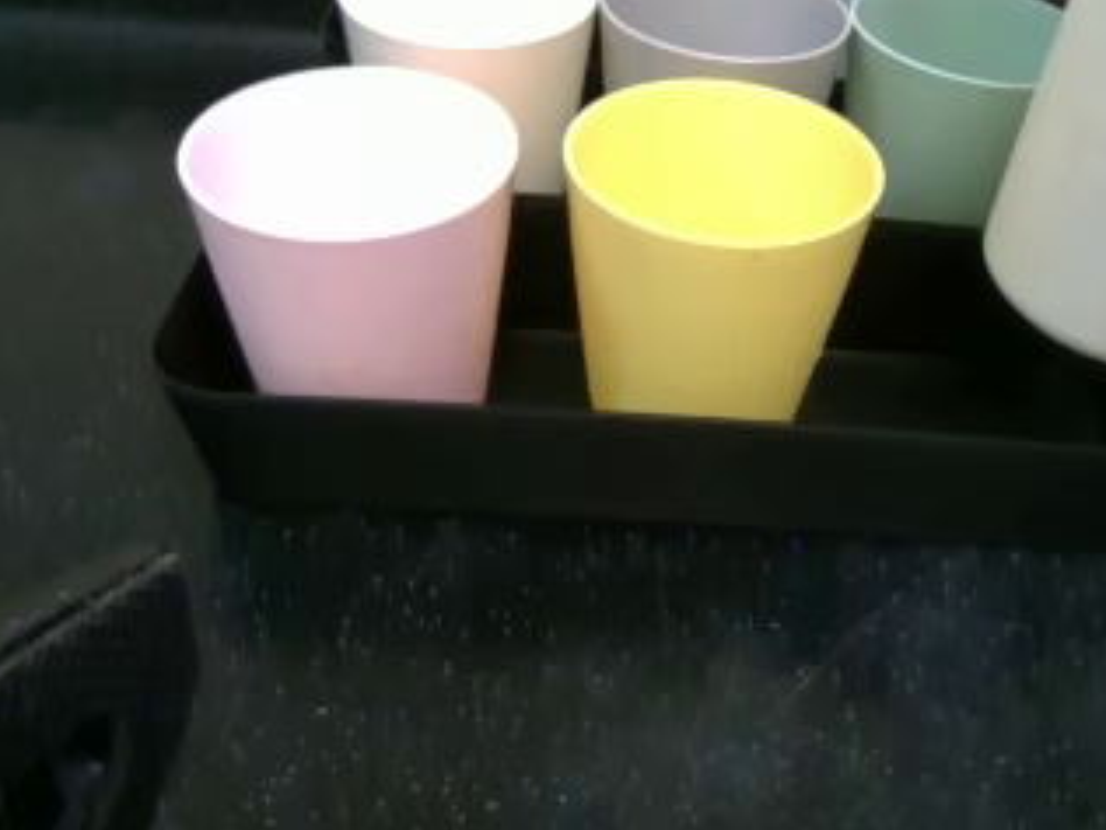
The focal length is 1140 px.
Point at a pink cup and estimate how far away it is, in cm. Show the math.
Pixel: (341, 166)
Edge pixels: (337, 392), (352, 67)
Size in the image = √((352 − 337)² + (392 − 67)²) = 325 px
Actual size ≈ 8.4 cm
Distance from the camera = focal length × actual size ÷ size in the image = 1140 × 8.4 ÷ 325 = 29.5 cm
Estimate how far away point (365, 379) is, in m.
0.268
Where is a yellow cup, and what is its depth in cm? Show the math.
Pixel: (722, 176)
Edge pixels: (707, 416), (729, 80)
Size in the image = √((729 − 707)² + (416 − 80)²) = 337 px
Actual size ≈ 8.8 cm
Distance from the camera = focal length × actual size ÷ size in the image = 1140 × 8.8 ÷ 337 = 29.8 cm
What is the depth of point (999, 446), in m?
0.267
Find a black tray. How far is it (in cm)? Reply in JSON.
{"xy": [971, 439], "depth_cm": 26.6}
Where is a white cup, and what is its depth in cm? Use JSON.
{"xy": [467, 8], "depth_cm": 35.5}
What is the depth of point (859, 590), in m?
0.285
